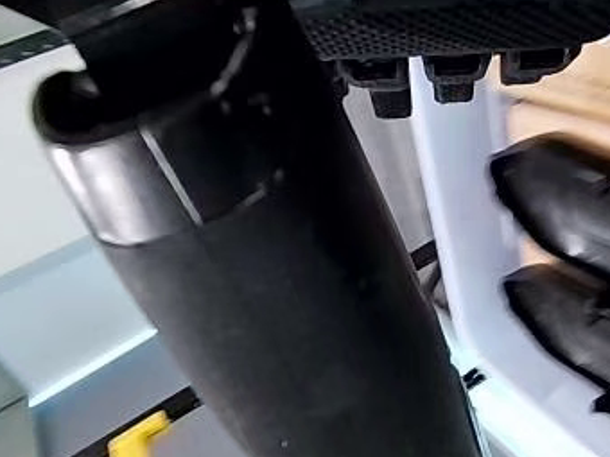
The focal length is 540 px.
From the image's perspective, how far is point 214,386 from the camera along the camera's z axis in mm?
70

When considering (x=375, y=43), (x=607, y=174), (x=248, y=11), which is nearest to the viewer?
(x=248, y=11)

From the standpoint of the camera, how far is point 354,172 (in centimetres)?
6.6

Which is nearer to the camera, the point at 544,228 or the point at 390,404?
the point at 390,404

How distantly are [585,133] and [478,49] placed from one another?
381mm

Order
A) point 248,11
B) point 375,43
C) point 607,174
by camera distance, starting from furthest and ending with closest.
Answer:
point 607,174, point 375,43, point 248,11

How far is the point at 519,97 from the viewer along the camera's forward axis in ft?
1.50

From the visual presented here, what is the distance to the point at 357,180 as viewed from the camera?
66mm

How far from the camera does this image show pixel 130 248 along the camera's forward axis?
61 mm

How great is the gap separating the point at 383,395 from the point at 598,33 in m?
0.06

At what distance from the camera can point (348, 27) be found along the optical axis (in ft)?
0.25

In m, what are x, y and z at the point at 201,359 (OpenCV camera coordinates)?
(-0.012, 0.016, 0.068)

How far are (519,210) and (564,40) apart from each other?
47.6 centimetres

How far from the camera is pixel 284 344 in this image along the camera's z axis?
0.07m

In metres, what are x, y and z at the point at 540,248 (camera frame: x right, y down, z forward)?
(0.235, 0.019, 0.512)

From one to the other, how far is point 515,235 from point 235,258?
0.56 m

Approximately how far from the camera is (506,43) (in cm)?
7.6

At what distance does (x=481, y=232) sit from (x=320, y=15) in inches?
20.76

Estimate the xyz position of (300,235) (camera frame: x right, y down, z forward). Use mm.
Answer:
(0, 1, 61)

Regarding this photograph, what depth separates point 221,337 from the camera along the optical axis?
0.07 meters

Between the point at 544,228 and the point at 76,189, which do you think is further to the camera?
the point at 544,228
